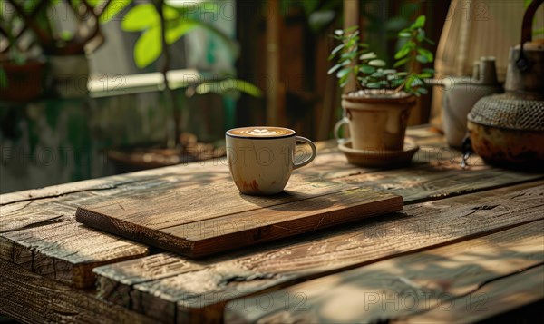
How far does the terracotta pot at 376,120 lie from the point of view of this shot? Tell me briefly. Depth: 1.89m.
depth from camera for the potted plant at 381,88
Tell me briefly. 1.93m or so.
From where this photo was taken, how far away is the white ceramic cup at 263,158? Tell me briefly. That's 1.60m.
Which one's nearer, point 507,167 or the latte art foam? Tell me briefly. The latte art foam is nearer the lens.
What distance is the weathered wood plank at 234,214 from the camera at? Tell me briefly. Close to 1.54m.
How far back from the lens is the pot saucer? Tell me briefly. I'd estimate 1.88m.
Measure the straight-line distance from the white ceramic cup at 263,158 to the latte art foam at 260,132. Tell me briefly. It's about 0.04m.
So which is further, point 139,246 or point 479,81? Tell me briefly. Point 479,81, I'd say.
